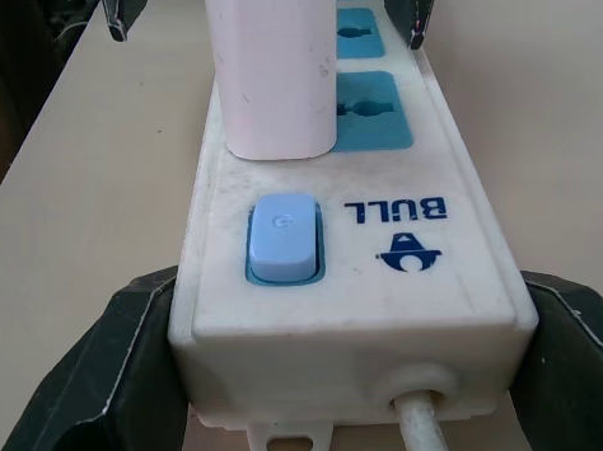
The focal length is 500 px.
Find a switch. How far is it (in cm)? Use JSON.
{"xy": [284, 219], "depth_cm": 8.4}
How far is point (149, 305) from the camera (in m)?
0.07
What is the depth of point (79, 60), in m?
0.20
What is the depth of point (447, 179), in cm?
9.6
